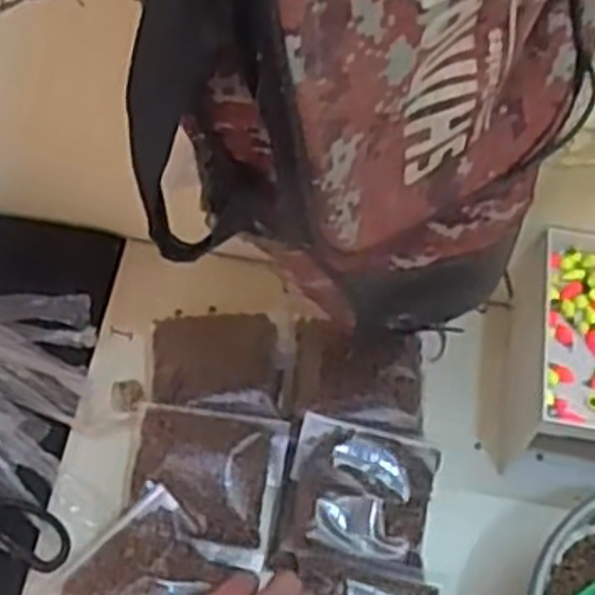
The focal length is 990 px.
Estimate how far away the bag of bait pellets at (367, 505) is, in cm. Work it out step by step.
Edges: (285, 482), (428, 510)
Physical size ≈ 9.5 cm
Size in the image = √((428 - 285)² + (510 - 482)²) = 146 px
Distance from the camera = focal length · physical size / size in the image = 990 · 9.5 / 146 = 64.4 cm
